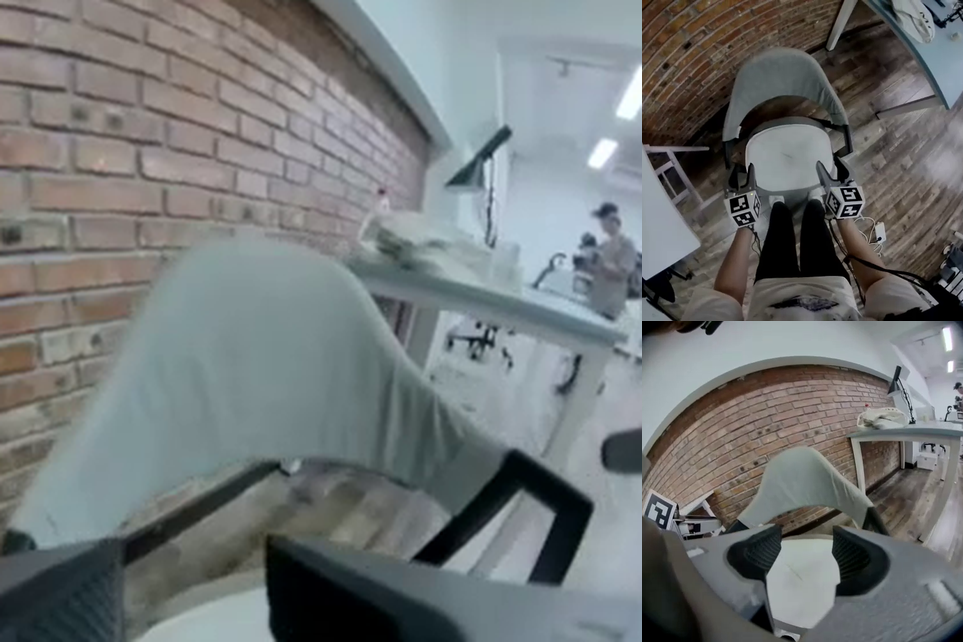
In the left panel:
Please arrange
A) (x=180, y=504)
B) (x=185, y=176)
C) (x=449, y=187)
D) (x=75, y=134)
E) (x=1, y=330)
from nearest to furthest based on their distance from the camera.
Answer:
(x=1, y=330) < (x=75, y=134) < (x=185, y=176) < (x=180, y=504) < (x=449, y=187)

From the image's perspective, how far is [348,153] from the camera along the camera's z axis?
3.831 ft

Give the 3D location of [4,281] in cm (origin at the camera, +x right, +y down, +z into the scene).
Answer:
(-42.1, -7.1, 34.1)

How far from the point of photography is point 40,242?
383 mm

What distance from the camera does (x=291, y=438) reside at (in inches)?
17.04

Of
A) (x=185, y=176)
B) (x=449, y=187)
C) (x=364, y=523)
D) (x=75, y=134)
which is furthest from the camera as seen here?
(x=449, y=187)

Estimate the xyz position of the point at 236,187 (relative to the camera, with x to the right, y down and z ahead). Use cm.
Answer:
(-17.0, -29.5, 73.2)

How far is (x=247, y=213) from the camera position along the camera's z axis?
0.782m

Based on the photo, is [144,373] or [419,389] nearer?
[144,373]

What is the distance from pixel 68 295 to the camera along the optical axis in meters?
0.435

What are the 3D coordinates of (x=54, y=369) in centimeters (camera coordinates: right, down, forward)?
(-41.4, 6.9, 43.0)

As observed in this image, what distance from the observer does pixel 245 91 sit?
2.293ft

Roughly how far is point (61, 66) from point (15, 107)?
3.92 inches

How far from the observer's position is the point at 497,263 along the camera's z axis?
903 mm

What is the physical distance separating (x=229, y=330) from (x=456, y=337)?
2.344m

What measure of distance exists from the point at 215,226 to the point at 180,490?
672mm

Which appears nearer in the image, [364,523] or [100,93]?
[100,93]

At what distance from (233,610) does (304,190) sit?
0.964 m

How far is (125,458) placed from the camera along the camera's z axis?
25.4 cm

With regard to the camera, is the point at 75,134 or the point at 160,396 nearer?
the point at 160,396

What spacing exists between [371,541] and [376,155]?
136.6 centimetres

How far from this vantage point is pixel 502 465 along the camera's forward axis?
1.277 feet

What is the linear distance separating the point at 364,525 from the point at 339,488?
184 mm
